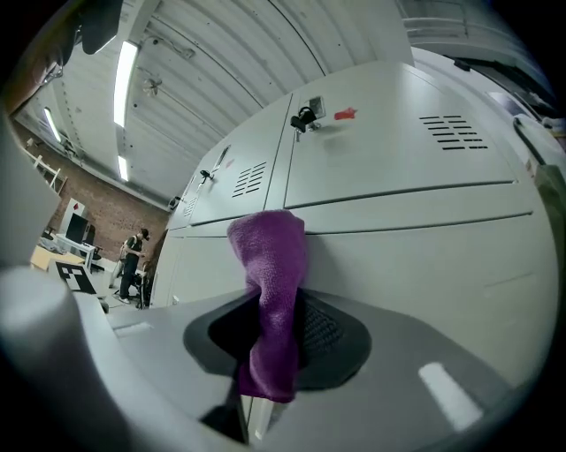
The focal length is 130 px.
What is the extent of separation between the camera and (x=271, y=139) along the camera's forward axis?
24.9 cm

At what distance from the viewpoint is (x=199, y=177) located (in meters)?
0.49

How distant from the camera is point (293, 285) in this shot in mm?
84

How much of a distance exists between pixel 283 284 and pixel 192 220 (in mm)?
357

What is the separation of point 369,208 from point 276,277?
0.309 feet

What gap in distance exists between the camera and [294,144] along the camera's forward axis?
0.646 ft

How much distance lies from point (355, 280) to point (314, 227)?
59 millimetres

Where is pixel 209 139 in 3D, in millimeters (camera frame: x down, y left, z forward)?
(-1248, 1062, 1650)

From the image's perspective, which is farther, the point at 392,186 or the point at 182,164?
the point at 182,164

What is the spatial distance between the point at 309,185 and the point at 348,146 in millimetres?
70

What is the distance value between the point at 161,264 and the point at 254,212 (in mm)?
533

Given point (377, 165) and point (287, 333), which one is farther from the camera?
point (377, 165)

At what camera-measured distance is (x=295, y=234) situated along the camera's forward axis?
0.10 m

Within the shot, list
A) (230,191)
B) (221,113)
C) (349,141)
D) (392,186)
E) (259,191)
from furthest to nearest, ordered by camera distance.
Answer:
(221,113)
(230,191)
(259,191)
(349,141)
(392,186)

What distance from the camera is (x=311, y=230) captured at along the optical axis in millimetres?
126

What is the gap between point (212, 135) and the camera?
62.76 inches

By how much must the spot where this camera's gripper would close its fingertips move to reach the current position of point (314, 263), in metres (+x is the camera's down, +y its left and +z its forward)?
(-0.017, -0.036, 0.006)

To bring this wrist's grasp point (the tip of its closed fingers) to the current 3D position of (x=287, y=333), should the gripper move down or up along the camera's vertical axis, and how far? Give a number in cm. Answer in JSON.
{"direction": "down", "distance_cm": 2.2}

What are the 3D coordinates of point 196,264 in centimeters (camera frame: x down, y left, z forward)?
(8.1, 16.5, 23.1)

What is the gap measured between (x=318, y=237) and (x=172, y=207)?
497.0 cm

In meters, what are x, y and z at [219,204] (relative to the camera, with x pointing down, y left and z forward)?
(-0.038, 0.126, 0.259)

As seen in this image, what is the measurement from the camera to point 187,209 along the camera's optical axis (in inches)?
16.22

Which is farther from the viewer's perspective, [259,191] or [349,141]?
[259,191]

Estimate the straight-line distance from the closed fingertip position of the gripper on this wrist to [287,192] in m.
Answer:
0.11

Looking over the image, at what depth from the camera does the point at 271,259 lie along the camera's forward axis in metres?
0.09

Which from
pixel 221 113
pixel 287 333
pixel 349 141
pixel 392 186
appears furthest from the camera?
pixel 221 113

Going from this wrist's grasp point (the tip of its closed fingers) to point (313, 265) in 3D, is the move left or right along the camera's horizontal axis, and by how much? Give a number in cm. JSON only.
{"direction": "right", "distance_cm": 3.6}
